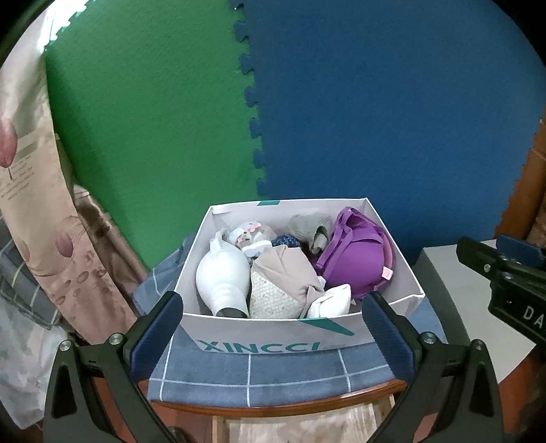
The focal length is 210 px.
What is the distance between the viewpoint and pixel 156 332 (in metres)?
0.073

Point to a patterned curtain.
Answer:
(36,190)

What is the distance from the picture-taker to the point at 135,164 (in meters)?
0.474

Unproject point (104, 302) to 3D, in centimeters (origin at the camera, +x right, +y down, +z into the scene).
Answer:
(-51.7, 24.3, 46.3)

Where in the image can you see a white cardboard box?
[274,330]

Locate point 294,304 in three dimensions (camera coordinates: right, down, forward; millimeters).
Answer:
(24, 92, 223)

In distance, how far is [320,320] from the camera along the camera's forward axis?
18.7 centimetres

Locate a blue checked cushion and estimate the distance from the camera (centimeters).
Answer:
(274, 374), 22.3 centimeters

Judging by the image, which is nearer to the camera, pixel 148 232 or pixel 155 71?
pixel 155 71

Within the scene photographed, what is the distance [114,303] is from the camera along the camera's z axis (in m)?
0.481

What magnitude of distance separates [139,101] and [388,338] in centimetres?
58.1

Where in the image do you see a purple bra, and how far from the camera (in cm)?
(356,261), 26.2 cm

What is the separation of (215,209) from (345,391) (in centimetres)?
35.5

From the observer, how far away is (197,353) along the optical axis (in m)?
0.254

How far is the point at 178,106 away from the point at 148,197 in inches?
10.75

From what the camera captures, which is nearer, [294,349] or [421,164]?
[294,349]

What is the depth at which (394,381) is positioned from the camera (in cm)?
19.3

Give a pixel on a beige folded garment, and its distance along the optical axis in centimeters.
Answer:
[286, 273], 24.1 centimeters

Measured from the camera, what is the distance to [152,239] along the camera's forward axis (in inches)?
23.45

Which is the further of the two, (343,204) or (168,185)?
(168,185)

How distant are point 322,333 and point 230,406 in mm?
153

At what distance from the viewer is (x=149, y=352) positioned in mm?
64
